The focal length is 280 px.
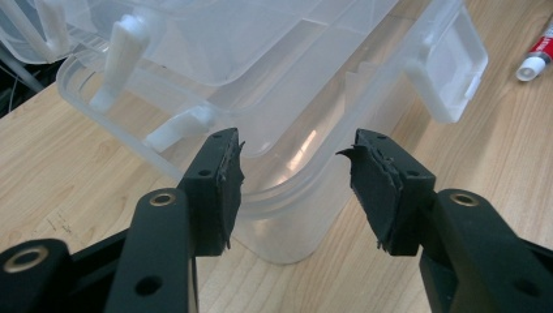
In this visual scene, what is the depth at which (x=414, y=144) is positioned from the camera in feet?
0.74

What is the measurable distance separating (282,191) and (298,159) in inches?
4.83

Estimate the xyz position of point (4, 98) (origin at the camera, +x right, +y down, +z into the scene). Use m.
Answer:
(-1.478, -0.317, 1.529)

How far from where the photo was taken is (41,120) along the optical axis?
1.075 feet

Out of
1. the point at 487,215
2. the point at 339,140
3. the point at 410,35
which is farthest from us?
the point at 410,35

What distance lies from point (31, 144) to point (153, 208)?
33.3 centimetres

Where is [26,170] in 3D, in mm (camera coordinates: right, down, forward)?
(-252, 13, 284)

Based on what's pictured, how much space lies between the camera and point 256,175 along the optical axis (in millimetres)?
235

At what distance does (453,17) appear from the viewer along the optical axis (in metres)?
0.17

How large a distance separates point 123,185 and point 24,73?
1.47m

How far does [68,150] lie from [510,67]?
1.433 feet

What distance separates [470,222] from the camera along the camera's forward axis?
65mm

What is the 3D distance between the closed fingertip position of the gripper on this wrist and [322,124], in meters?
0.15

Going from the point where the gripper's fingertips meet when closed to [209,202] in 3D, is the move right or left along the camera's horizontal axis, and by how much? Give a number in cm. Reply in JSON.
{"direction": "left", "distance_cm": 2.8}

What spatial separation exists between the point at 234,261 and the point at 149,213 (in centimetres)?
13.9

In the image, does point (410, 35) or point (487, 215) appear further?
point (410, 35)

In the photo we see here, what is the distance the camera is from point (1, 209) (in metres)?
0.26

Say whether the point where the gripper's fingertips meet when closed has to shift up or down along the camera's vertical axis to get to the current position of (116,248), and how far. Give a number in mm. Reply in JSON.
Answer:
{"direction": "down", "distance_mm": 20}

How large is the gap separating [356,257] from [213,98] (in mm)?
201

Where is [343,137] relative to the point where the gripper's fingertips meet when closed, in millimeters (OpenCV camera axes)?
(20, -10, 13)

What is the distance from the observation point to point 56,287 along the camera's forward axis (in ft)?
0.18

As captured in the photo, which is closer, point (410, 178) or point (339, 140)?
point (410, 178)

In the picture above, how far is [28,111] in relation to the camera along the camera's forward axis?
0.34 metres

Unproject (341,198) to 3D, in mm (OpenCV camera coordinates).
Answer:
(44, 29, 194)

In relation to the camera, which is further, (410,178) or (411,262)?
(411,262)

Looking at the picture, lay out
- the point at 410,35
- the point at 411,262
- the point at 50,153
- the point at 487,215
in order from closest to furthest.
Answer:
1. the point at 487,215
2. the point at 410,35
3. the point at 411,262
4. the point at 50,153

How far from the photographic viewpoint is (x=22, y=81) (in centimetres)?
128.0
